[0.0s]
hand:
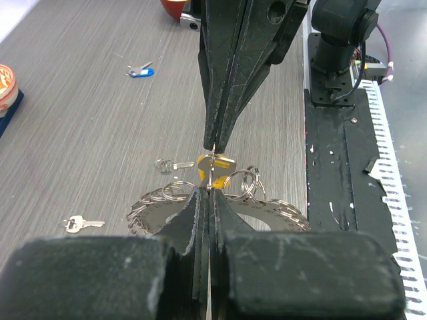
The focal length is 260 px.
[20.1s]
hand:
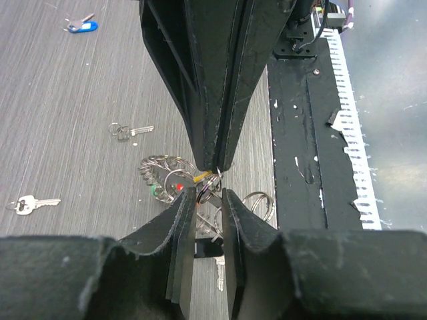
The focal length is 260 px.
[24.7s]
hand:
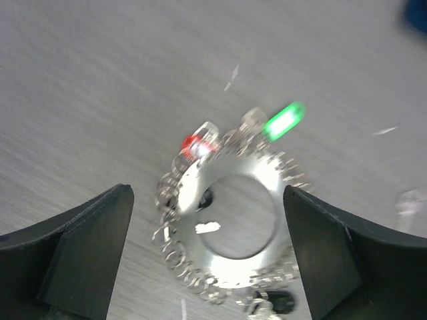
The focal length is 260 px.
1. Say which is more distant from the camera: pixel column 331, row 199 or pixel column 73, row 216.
Probably pixel column 331, row 199.
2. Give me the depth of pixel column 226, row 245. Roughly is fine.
Around 0.26m.
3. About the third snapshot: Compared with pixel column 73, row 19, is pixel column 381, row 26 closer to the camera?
no
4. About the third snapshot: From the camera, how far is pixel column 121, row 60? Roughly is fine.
Around 0.25m.
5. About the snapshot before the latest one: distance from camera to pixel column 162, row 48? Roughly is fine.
It's about 0.13m away.
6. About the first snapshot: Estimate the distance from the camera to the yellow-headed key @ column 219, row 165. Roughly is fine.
About 0.17m.
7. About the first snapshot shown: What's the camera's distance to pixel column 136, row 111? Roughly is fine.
That's 0.47m.
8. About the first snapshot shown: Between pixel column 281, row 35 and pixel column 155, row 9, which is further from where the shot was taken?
Probably pixel column 155, row 9.
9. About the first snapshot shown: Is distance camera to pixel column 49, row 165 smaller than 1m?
yes
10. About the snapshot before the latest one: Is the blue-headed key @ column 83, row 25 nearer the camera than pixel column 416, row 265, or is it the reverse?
The closer one is pixel column 416, row 265.
